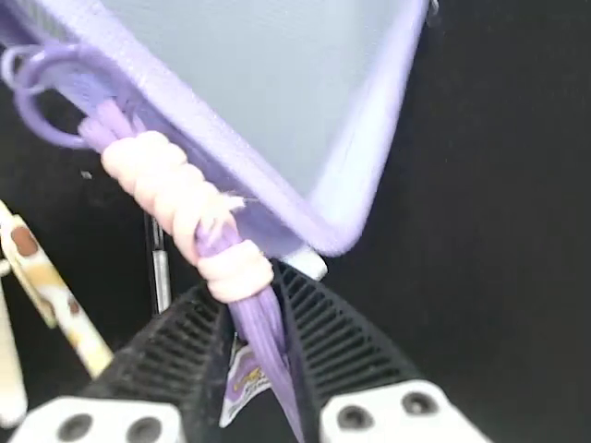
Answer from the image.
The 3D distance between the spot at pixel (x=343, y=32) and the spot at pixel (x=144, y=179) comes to 16.8 centimeters.
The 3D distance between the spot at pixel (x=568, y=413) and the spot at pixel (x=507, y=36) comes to 22.9 centimeters.
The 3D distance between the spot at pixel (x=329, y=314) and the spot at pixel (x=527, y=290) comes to 19.3 centimeters.
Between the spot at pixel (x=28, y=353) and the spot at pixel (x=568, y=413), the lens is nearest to the spot at pixel (x=28, y=353).
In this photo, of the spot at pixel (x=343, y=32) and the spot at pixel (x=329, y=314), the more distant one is the spot at pixel (x=343, y=32).
